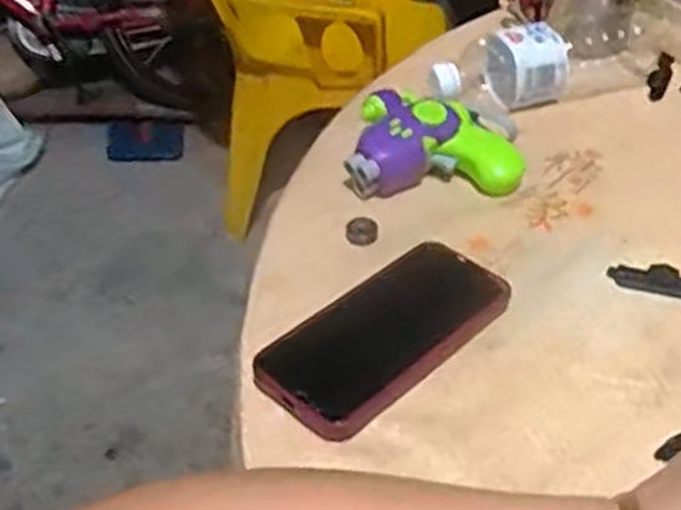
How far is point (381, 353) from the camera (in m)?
0.51
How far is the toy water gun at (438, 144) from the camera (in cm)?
63.9
